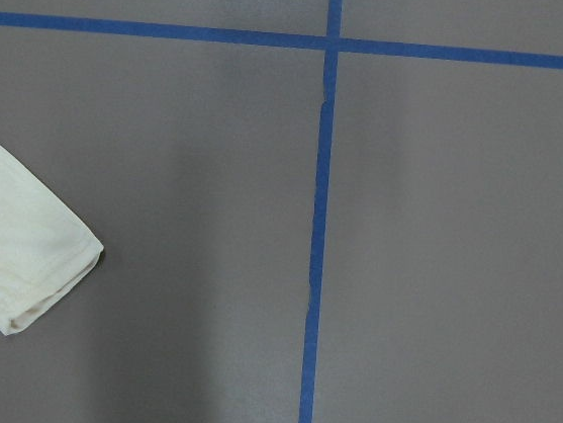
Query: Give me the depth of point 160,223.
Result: Looks like 0.352 m.
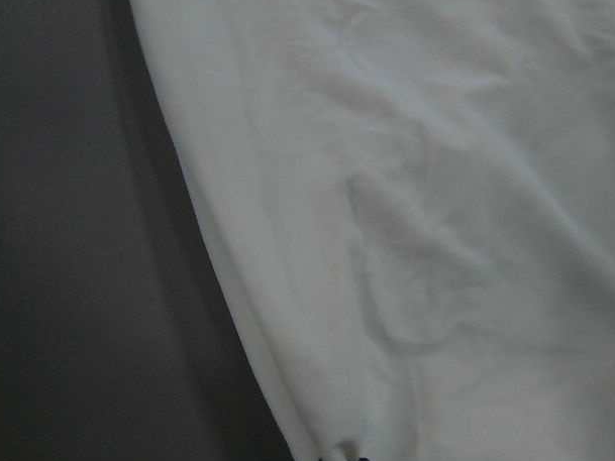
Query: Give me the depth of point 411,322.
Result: Looks like 0.189 m.
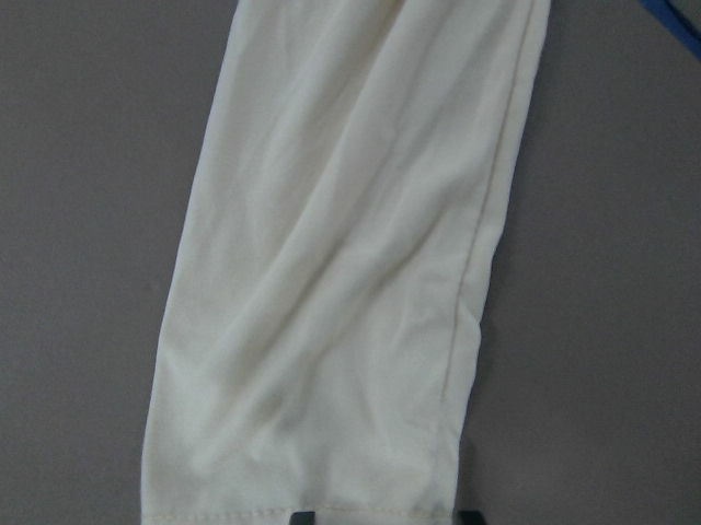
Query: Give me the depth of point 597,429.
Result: Looks like 0.162 m.
